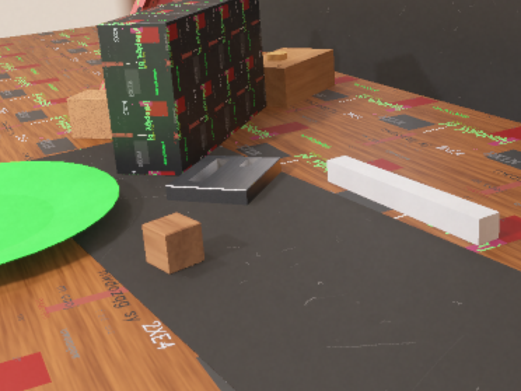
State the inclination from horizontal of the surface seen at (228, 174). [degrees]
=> 2 deg
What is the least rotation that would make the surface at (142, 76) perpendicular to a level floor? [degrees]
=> 0 deg
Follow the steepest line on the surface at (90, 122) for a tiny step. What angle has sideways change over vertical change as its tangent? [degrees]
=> 0 deg
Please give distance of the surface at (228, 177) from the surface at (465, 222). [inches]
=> 8.2 inches
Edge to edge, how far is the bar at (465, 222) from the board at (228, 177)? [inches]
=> 1.9 inches
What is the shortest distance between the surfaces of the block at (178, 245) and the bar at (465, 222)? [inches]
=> 6.1 inches
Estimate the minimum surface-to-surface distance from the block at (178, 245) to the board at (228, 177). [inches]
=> 3.5 inches
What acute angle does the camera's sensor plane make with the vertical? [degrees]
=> 20 deg
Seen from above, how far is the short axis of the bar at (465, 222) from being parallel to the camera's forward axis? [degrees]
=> 60 deg
